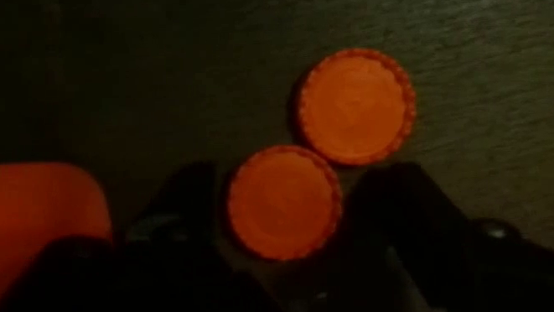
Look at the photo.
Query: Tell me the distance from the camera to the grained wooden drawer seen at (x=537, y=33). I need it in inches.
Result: about 7.1 inches
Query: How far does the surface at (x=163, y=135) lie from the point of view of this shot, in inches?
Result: about 6.6 inches
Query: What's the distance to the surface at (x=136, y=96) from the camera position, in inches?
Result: about 6.4 inches
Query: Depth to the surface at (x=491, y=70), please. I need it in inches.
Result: about 7.1 inches
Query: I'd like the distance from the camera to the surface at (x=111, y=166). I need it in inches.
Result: about 6.5 inches
